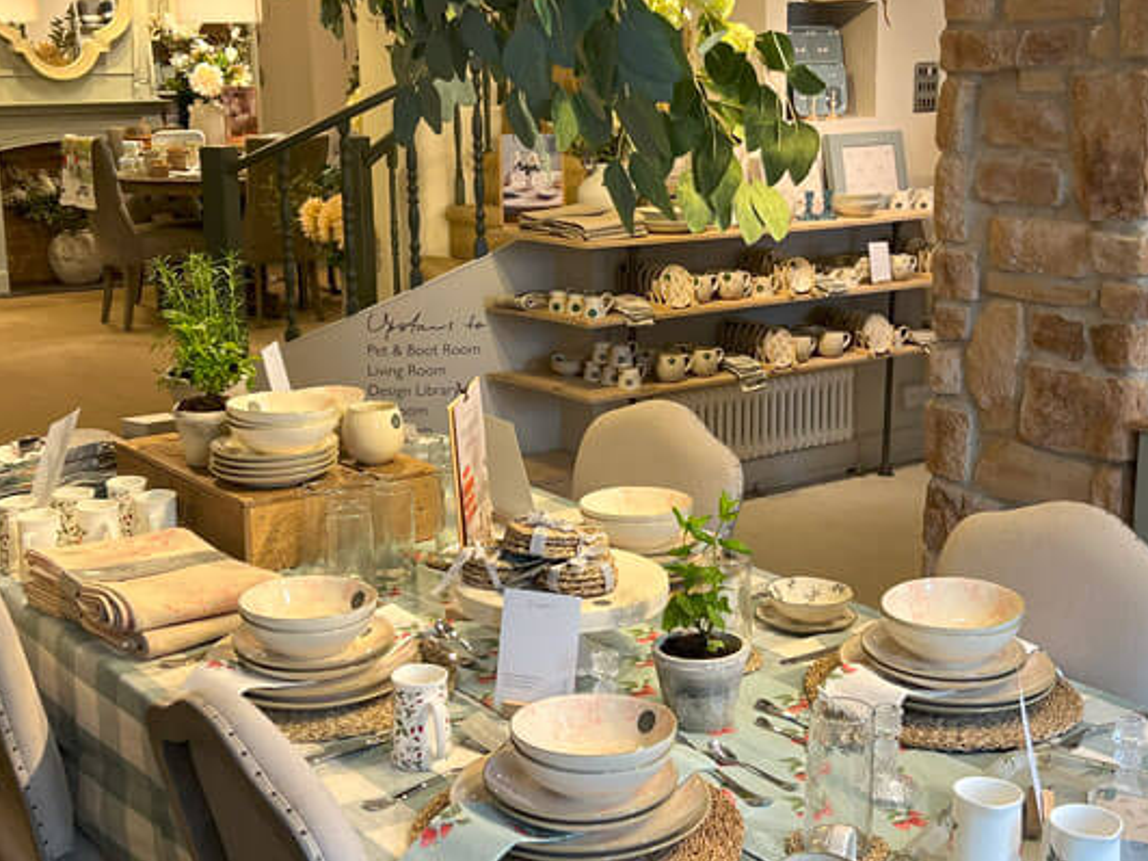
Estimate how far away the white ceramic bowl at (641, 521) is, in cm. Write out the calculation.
Endpoints: (577, 507), (691, 507)
Actual size ≈ 17.7 cm
Size in pixels = 691 - 577 = 114 px
Focal length ≈ 1530 px
Distance = focal length · actual size / size in pixels = 1530 · 17.7 / 114 = 237.6 cm
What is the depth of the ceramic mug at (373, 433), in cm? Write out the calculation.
Endpoints: (370, 399), (370, 467)
Actual size ≈ 11.3 cm
Size in pixels = 467 - 399 = 68 px
Distance = focal length · actual size / size in pixels = 1530 · 11.3 / 68 = 254.2 cm
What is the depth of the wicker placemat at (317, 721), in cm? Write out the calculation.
Endpoints: (264, 713), (393, 700)
Actual size ≈ 15.7 cm
Size in pixels = √((393 - 264)² + (713 - 700)²) = 130 px
Distance = focal length · actual size / size in pixels = 1530 · 15.7 / 130 = 184.8 cm
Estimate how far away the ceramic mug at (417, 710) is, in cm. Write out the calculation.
Endpoints: (420, 661), (422, 773)
Actual size ≈ 12.8 cm
Size in pixels = √((422 - 420)² + (773 - 661)²) = 112 px
Distance = focal length · actual size / size in pixels = 1530 · 12.8 / 112 = 174.9 cm
